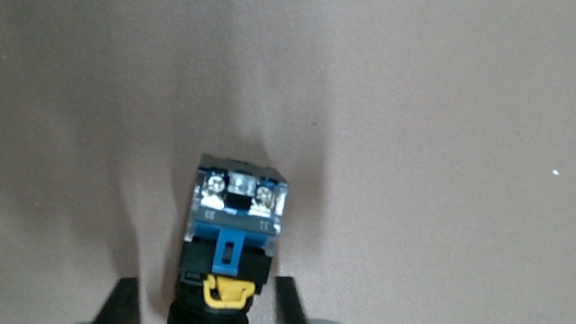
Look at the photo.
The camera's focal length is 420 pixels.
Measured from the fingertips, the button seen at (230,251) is 4.0 centimetres away.
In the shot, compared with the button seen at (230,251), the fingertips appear lower.
